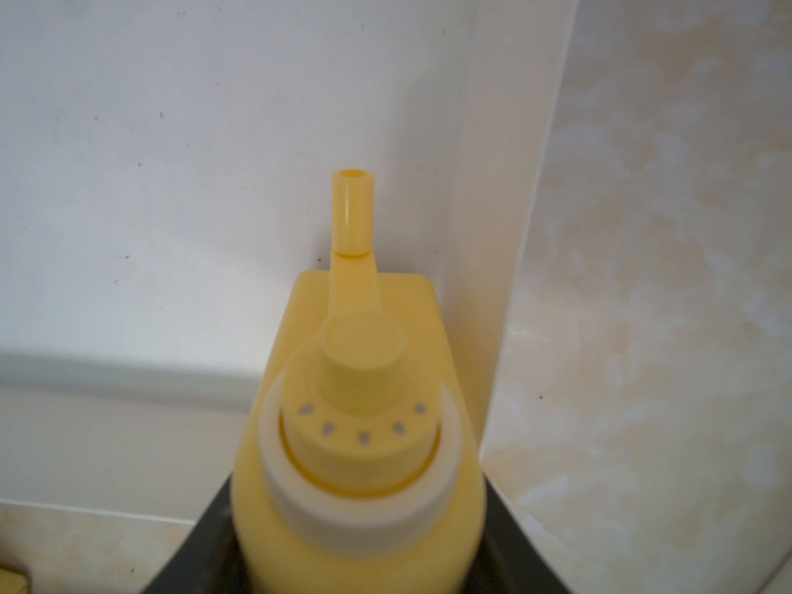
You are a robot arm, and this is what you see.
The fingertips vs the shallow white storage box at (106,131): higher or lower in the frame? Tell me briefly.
In the frame, the fingertips appear lower than the shallow white storage box at (106,131).
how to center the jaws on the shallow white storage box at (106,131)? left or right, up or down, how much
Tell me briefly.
Roughly 8.7 cm left and 7.4 cm up.
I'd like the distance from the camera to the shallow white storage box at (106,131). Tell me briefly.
12.3 cm from the camera.
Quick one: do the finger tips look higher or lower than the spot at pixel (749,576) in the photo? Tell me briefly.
In the photo, the finger tips appear higher than the spot at pixel (749,576).
